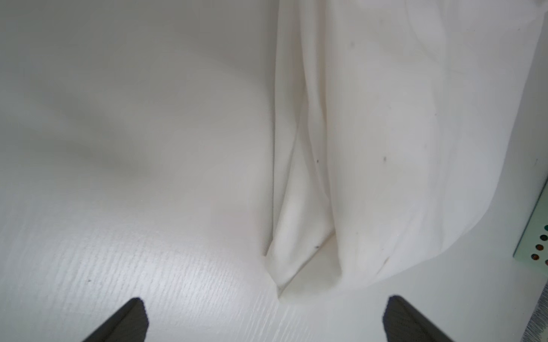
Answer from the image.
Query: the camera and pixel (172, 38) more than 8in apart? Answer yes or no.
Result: No.
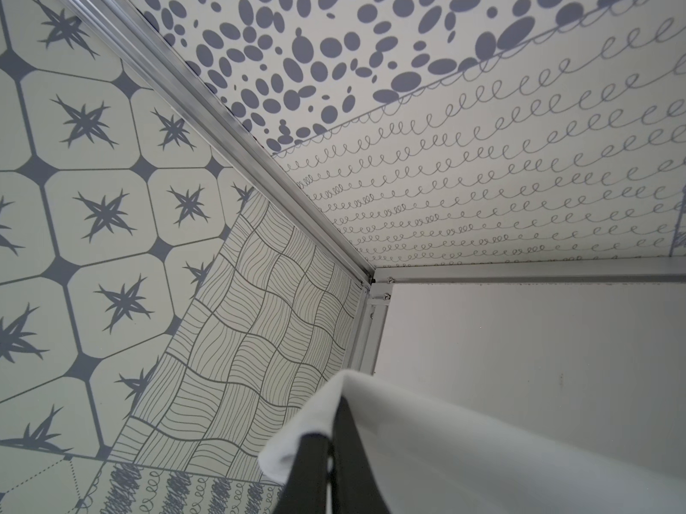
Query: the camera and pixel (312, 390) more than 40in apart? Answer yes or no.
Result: No.
